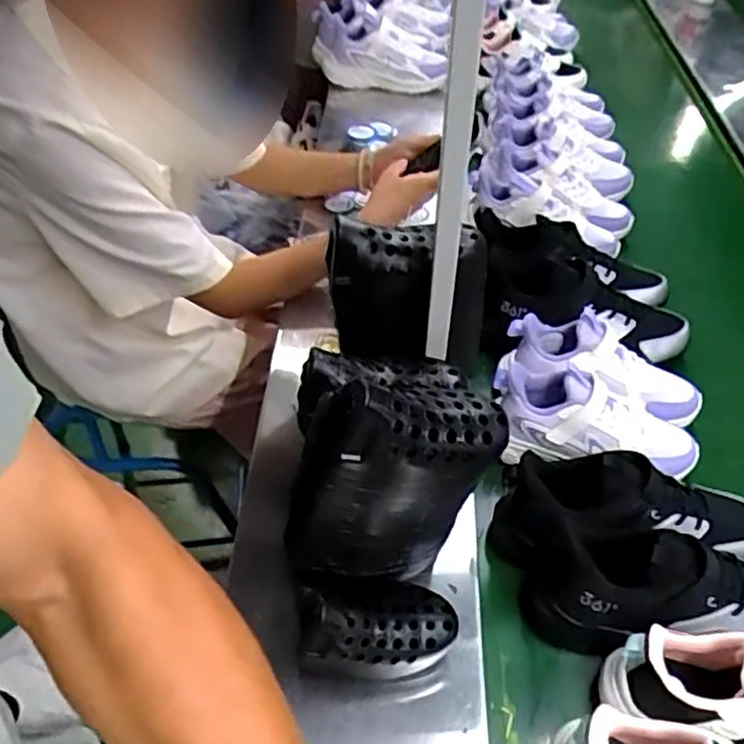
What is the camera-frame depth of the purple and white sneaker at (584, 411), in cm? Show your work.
Edge pixels: (509, 428), (699, 445)
Physical size across the line of sight ≈ 21.1 cm
Apparent size = √((699 − 509)² + (445 − 428)²) = 191 px
Focal length ≈ 690 px
Depth = focal length × physical size ÷ apparent size = 690 × 21.1 ÷ 191 = 76.2 cm
